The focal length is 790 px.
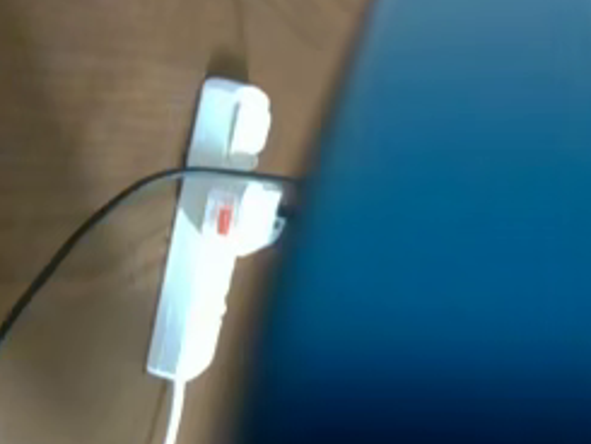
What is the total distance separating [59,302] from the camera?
46.1 centimetres

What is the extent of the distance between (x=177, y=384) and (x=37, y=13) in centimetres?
29.6

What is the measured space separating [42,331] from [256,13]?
0.885 ft

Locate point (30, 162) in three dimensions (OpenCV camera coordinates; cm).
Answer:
(-12.1, -2.7, 41.3)

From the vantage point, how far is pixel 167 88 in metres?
0.508

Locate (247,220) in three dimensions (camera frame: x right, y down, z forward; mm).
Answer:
(-28, 0, 527)

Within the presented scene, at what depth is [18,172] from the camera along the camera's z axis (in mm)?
408

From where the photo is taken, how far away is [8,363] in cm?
43.3

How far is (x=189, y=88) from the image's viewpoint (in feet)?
1.743

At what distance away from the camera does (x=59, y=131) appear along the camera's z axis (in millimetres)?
428

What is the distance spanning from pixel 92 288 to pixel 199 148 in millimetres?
116

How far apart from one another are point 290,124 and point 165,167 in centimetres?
19.4

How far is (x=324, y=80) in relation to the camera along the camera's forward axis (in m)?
0.747

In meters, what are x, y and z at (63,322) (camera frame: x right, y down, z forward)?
(-0.123, 0.056, 0.468)

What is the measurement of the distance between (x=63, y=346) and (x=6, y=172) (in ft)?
0.387

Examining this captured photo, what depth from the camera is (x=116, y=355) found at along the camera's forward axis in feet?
1.740

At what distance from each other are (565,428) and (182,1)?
0.478 metres

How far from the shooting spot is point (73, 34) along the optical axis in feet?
1.378
